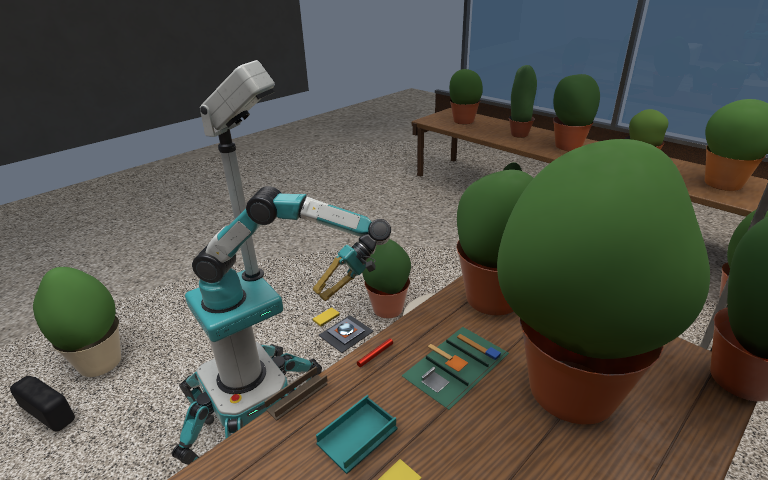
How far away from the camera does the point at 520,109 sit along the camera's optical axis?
3.978 meters

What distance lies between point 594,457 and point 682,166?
3053 millimetres

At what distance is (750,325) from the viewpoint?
1.206m

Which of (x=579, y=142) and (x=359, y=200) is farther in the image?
(x=359, y=200)

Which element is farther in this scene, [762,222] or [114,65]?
[114,65]

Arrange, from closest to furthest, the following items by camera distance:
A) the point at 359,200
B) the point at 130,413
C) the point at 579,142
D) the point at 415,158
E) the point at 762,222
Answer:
the point at 762,222 → the point at 130,413 → the point at 579,142 → the point at 359,200 → the point at 415,158

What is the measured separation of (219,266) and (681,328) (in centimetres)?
137.2

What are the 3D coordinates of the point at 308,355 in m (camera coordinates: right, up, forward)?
(-0.429, -0.656, 2.738)

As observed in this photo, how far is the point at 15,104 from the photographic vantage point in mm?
5317

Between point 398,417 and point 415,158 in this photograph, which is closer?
point 398,417

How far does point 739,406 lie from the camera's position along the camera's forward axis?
51.65 inches

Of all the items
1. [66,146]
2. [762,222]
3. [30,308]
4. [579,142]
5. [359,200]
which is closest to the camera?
[762,222]

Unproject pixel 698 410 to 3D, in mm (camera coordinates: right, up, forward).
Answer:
(850, -461, 1304)

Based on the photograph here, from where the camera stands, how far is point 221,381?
2013 millimetres

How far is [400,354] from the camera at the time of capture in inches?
59.64

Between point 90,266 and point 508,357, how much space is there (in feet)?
10.909

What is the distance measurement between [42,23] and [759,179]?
22.469 ft

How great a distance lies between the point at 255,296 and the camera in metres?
1.845

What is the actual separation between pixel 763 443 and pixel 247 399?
2299mm

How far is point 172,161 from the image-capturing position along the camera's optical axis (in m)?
5.395

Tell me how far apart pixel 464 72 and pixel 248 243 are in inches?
120.83

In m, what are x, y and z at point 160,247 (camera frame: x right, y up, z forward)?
(-1.762, -0.059, 3.802)

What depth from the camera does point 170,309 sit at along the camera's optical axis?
10.266 feet
